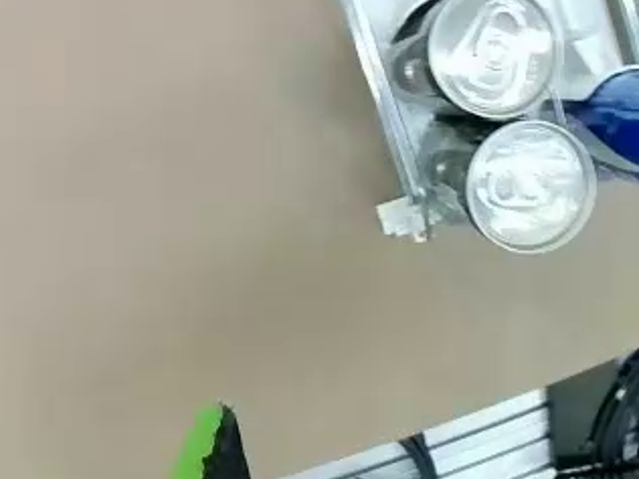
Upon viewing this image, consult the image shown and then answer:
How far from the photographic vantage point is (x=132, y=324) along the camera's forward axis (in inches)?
16.11

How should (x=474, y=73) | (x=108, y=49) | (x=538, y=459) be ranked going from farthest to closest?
1. (x=538, y=459)
2. (x=108, y=49)
3. (x=474, y=73)

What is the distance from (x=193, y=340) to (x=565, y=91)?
0.246 metres

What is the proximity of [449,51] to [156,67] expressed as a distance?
18.3 cm

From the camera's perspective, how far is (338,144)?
394 mm

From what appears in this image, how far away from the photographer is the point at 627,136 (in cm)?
27.9

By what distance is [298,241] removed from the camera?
15.90 inches

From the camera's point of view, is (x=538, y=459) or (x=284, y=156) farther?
(x=538, y=459)

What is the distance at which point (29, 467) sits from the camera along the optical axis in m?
0.425

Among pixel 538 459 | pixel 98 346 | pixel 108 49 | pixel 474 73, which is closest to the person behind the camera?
pixel 474 73

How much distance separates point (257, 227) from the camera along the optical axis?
401 mm

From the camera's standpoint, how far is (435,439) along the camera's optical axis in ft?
1.931

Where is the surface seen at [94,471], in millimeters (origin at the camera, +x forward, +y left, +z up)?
(427, 143, -144)

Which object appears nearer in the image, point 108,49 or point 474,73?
point 474,73

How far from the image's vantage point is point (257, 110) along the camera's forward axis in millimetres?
389

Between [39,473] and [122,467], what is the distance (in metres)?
0.057

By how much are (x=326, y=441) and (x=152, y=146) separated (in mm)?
200

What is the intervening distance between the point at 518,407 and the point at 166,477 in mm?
307

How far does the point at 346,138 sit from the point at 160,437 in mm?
209

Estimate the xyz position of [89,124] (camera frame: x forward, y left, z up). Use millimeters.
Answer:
(386, 127, 63)

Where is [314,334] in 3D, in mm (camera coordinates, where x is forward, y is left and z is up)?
(415, 3, -54)

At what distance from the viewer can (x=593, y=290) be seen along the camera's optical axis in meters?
0.417
